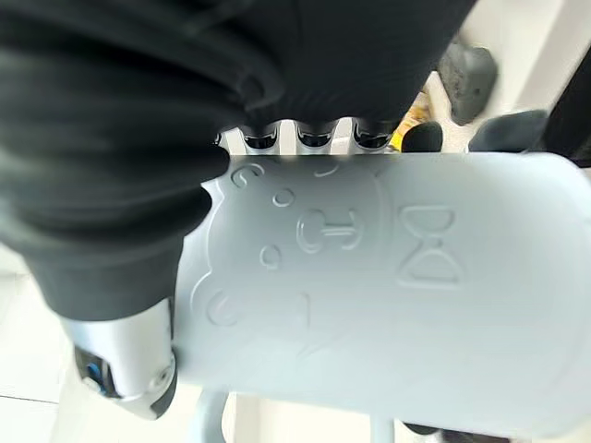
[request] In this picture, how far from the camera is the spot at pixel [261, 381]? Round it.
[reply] 3 inches
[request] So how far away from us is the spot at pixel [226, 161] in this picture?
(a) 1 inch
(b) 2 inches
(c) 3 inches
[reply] c
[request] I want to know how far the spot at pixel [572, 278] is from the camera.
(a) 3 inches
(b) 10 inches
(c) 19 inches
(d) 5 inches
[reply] a
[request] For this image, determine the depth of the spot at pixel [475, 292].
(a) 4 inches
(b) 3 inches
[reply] b
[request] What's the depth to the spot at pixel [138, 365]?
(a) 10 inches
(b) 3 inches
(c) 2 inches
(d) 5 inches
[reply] b
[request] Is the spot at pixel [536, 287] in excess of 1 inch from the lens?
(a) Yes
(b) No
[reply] a
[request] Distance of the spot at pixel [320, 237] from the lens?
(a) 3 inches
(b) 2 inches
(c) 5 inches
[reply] a
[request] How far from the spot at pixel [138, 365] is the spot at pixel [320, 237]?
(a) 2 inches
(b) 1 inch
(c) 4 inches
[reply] a
